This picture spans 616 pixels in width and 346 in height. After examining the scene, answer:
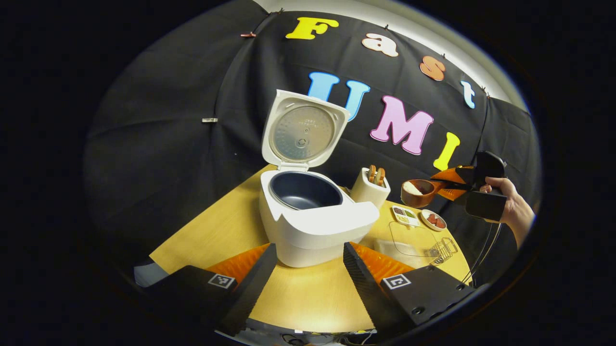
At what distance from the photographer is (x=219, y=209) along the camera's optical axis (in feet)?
1.393

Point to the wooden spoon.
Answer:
(417, 192)

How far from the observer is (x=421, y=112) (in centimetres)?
63.5

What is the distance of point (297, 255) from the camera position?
0.263 m

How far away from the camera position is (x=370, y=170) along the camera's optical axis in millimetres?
615

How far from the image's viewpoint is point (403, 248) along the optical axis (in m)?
0.422

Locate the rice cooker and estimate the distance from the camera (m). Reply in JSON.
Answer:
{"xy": [313, 218], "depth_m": 0.252}

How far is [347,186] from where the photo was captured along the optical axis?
2.884ft

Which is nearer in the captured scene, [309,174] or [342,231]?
[342,231]

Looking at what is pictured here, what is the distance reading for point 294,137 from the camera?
433 mm

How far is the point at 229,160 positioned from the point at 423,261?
3.720 feet

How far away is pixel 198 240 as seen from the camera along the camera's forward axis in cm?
28.7

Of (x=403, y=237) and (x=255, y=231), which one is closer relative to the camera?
(x=255, y=231)

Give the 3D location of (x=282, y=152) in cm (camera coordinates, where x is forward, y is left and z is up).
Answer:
(45.1, 8.1, 8.2)

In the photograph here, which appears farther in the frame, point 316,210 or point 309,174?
point 309,174

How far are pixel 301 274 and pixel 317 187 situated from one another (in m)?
0.305

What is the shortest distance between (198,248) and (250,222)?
189 mm

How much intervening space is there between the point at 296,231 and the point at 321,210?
68mm

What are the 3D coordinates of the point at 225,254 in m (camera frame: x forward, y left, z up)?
(0.289, 0.204, -0.215)
